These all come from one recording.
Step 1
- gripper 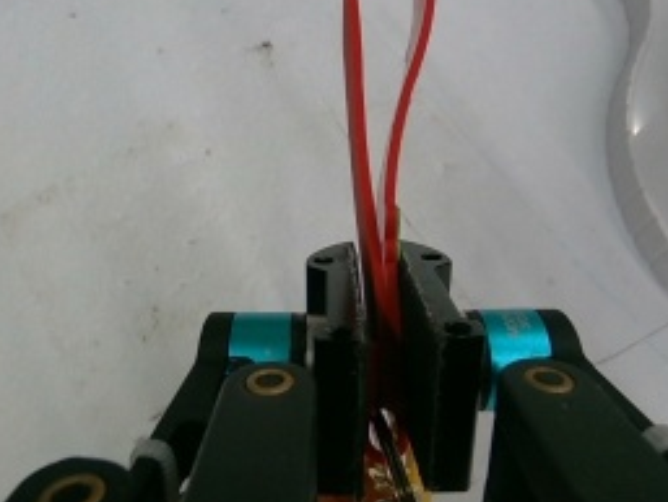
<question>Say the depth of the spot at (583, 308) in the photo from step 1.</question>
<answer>The distance between the camera and the spot at (583, 308) in the photo from step 1 comes out to 0.175 meters.</answer>
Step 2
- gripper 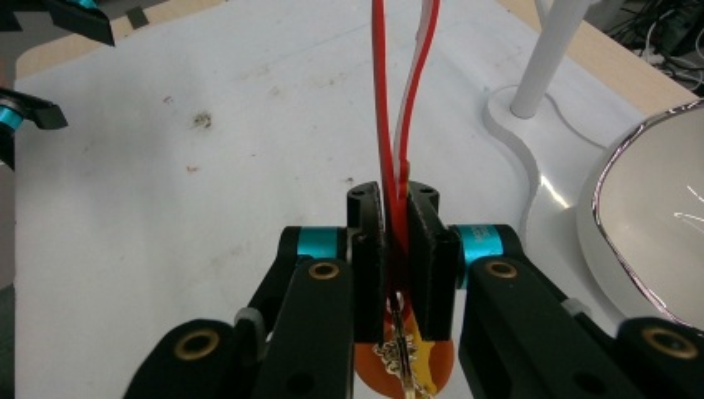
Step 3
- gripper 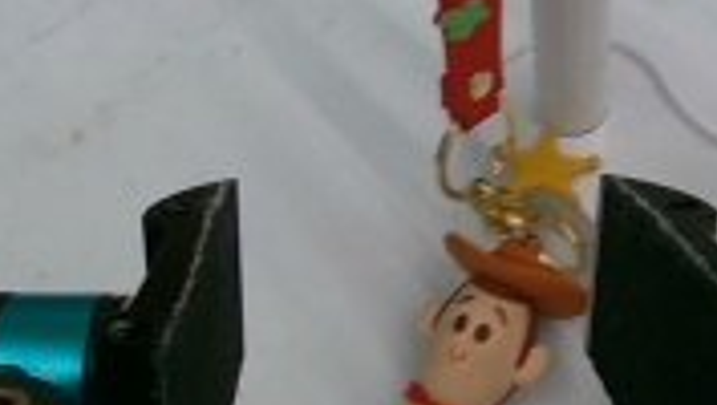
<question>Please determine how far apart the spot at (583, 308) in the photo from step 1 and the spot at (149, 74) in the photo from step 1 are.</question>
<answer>The distance from the spot at (583, 308) in the photo from step 1 to the spot at (149, 74) in the photo from step 1 is 0.180 meters.</answer>
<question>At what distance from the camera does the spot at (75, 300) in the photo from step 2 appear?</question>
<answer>The picture puts the spot at (75, 300) in the photo from step 2 at a depth of 0.256 meters.</answer>
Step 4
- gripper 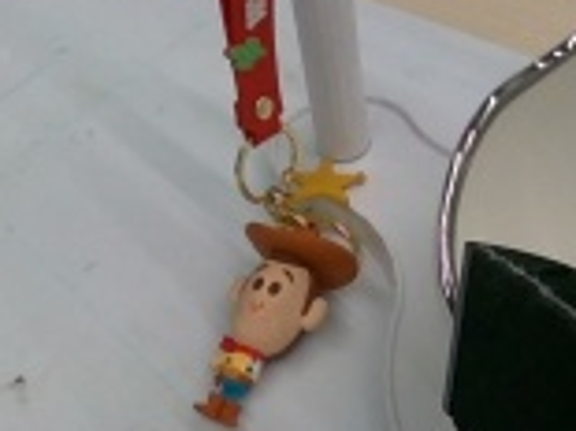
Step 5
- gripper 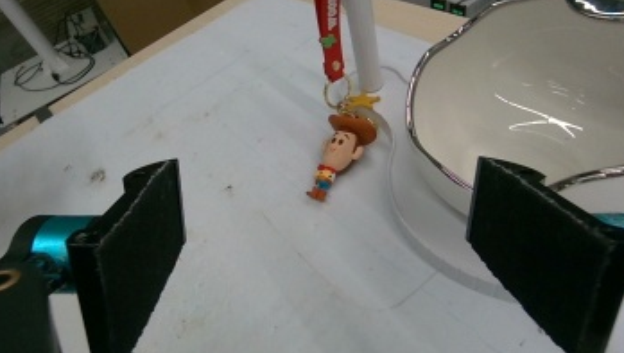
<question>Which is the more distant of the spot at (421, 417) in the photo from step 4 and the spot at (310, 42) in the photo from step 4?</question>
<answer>Depth comparison of the spot at (421, 417) in the photo from step 4 and the spot at (310, 42) in the photo from step 4: the farther is the spot at (310, 42) in the photo from step 4.</answer>
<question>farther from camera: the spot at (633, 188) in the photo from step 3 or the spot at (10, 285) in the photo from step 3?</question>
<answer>Looking at the spot at (633, 188) in the photo from step 3 and the spot at (10, 285) in the photo from step 3, the one further back is the spot at (10, 285) in the photo from step 3.</answer>
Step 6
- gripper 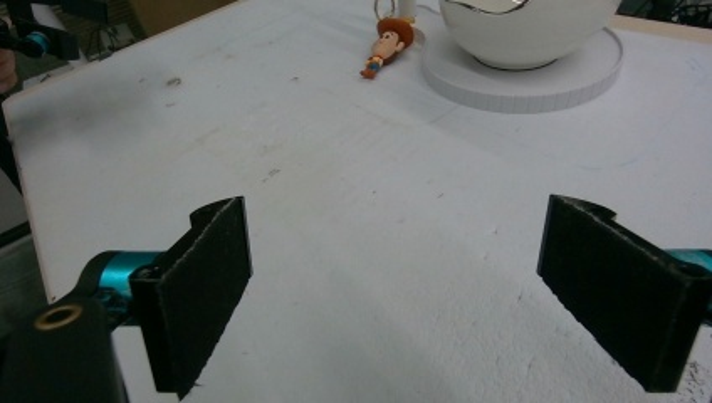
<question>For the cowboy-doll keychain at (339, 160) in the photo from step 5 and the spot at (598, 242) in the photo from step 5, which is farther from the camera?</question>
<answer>In terms of distance to the camera, between the cowboy-doll keychain at (339, 160) in the photo from step 5 and the spot at (598, 242) in the photo from step 5 the larger belongs to the cowboy-doll keychain at (339, 160) in the photo from step 5.</answer>
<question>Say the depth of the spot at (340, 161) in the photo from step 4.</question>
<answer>The camera depth at the spot at (340, 161) in the photo from step 4 is 0.321 meters.</answer>
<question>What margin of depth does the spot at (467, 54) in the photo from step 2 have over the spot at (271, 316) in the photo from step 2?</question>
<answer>Relative to the camera, the spot at (467, 54) in the photo from step 2 is deeper than the spot at (271, 316) in the photo from step 2 by 0.278 meters.</answer>
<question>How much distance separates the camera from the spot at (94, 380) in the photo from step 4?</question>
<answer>Looking through the camera, the spot at (94, 380) in the photo from step 4 is about 0.278 meters away.</answer>
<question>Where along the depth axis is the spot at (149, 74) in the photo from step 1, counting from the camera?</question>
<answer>The z-distance from the camera to the spot at (149, 74) in the photo from step 1 is 0.224 meters.</answer>
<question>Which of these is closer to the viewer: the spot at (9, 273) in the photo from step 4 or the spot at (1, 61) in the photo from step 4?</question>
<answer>Of the spot at (9, 273) in the photo from step 4 and the spot at (1, 61) in the photo from step 4, the lower depth value goes to the spot at (9, 273) in the photo from step 4.</answer>
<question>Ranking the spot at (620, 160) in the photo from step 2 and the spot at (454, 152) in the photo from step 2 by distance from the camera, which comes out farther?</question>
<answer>Seen from the camera, of the spot at (620, 160) in the photo from step 2 and the spot at (454, 152) in the photo from step 2 the further one is the spot at (454, 152) in the photo from step 2.</answer>
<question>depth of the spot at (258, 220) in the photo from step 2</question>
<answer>From where the picture was taken, the spot at (258, 220) in the photo from step 2 is about 0.276 meters away.</answer>
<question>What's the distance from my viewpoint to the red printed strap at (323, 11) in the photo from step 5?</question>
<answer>The distance between the camera and the red printed strap at (323, 11) in the photo from step 5 comes out to 0.274 meters.</answer>
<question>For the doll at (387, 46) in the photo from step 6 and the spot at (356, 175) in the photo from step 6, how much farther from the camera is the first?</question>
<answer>The depth of the doll at (387, 46) in the photo from step 6 minus the depth of the spot at (356, 175) in the photo from step 6 comes out to 0.096 meters.</answer>
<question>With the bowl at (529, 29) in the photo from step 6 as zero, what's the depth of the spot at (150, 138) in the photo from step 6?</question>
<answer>From the camera, the spot at (150, 138) in the photo from step 6 is more distant than the bowl at (529, 29) in the photo from step 6 by 0.093 meters.</answer>
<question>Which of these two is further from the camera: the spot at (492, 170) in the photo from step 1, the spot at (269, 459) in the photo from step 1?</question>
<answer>Between the spot at (492, 170) in the photo from step 1 and the spot at (269, 459) in the photo from step 1, the more distant from the lens is the spot at (492, 170) in the photo from step 1.</answer>
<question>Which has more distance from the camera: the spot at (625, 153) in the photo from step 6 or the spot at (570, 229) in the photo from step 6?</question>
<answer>Measured from the camera, the farther of the spot at (570, 229) in the photo from step 6 and the spot at (625, 153) in the photo from step 6 is the spot at (625, 153) in the photo from step 6.</answer>
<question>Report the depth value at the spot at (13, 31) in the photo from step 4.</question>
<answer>From where the picture was taken, the spot at (13, 31) in the photo from step 4 is about 0.463 meters away.</answer>
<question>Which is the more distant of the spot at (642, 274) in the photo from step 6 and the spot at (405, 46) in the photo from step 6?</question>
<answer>For the spot at (642, 274) in the photo from step 6 versus the spot at (405, 46) in the photo from step 6, the deeper object is the spot at (405, 46) in the photo from step 6.</answer>
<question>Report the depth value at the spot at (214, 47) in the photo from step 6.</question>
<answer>Looking through the camera, the spot at (214, 47) in the photo from step 6 is about 0.478 meters away.</answer>
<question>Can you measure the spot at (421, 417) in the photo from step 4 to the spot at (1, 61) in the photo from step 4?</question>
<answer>The Euclidean distance from the spot at (421, 417) in the photo from step 4 to the spot at (1, 61) in the photo from step 4 measures 0.319 meters.</answer>
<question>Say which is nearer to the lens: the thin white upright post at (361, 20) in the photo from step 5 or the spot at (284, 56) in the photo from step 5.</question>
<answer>Of the thin white upright post at (361, 20) in the photo from step 5 and the spot at (284, 56) in the photo from step 5, the shallower in depth is the thin white upright post at (361, 20) in the photo from step 5.</answer>
